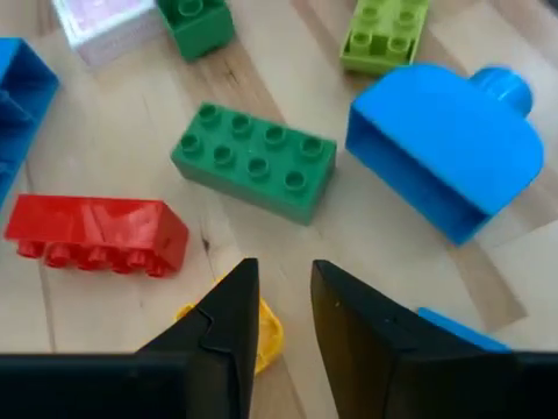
How far do the fingertips need to slide left or right to match up with the green brick at (263, 162)? Report lengths in millimeters.
left 6
if the hand moves 88 mm straight ahead, does it still fall short of the green brick at (263, 162)
Nope.
Quick one: in the hand's frame, is the green brick at (263, 162) up or down from the tool line, and how far? Report lengths in millimeters.
up 22
